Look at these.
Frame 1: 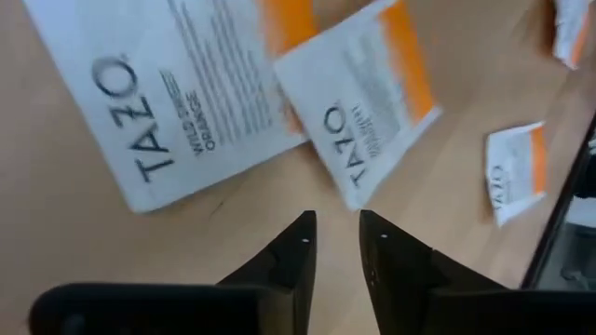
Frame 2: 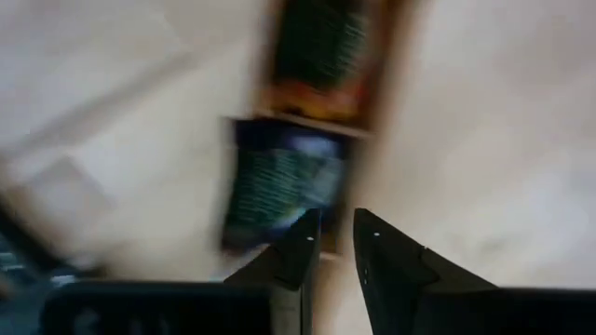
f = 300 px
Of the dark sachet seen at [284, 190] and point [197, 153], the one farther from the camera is point [197, 153].
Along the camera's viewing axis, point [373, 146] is 21.7 cm out.
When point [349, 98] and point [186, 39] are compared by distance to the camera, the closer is point [349, 98].
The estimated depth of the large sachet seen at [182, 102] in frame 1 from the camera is 9.3 cm.
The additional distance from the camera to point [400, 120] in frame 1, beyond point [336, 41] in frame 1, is 2.5 cm.
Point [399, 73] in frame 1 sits 14.0 cm from the camera.
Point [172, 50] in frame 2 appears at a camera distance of 18.8 cm.
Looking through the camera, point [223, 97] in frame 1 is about 10.0 cm away.
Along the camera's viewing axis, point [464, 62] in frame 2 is 20.6 cm out.
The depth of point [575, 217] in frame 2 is 25.0 cm.
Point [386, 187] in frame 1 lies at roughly 15.1 cm from the camera.
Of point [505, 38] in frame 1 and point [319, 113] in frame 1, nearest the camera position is point [319, 113] in frame 1.
